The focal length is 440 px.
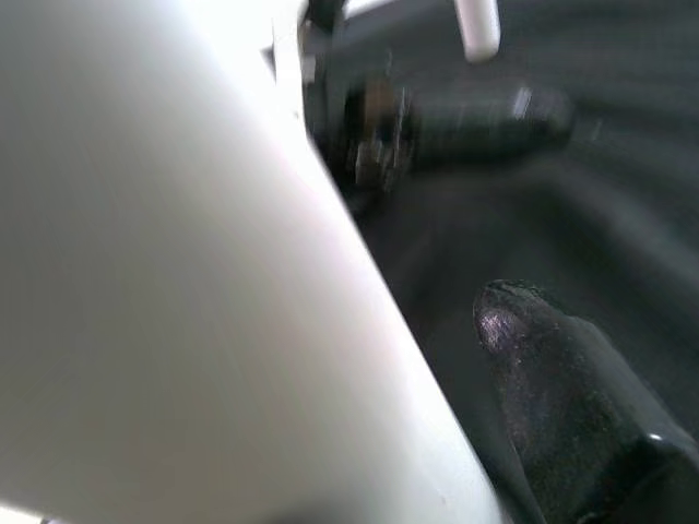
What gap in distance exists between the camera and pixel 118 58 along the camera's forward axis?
0.053 metres

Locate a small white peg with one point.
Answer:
[477, 26]

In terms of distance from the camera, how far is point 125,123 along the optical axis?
0.172 ft

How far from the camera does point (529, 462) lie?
0.071 m

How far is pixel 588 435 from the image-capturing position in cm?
6.2

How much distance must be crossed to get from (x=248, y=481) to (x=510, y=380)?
47mm

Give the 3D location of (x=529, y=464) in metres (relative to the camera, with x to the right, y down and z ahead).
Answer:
(0.029, 0.034, 0.071)

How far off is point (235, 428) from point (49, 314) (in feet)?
0.085

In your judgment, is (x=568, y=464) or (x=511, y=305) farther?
(x=511, y=305)

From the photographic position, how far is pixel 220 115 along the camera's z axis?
61mm

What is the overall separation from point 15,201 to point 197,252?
2.0cm

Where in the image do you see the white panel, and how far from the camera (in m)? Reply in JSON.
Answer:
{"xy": [165, 274], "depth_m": 0.054}

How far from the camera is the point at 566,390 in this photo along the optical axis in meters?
0.067

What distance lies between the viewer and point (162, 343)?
54 millimetres

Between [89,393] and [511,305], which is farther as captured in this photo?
[511,305]

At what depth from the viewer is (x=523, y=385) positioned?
0.248 ft

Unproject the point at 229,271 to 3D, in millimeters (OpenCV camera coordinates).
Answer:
(-15, 2, 57)
